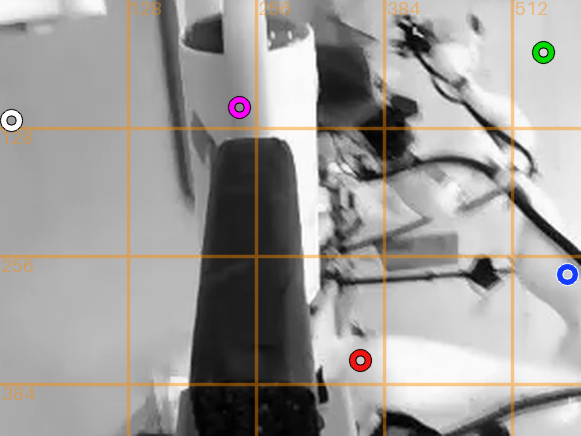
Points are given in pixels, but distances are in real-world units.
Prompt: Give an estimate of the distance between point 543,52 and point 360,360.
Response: The 3D distance between point 543,52 and point 360,360 comes to 343.3 centimeters.

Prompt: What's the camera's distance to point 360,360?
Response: Point 360,360 is at a depth of 112.0 centimeters.

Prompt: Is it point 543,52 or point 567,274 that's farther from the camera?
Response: Seen from the camera, of point 543,52 and point 567,274 the further one is point 543,52.

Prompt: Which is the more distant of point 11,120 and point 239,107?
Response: Looking at point 11,120 and point 239,107, the one further back is point 11,120.

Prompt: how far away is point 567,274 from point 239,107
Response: In the real scene, point 239,107 and point 567,274 are separated by 108.3 centimeters, point to point.

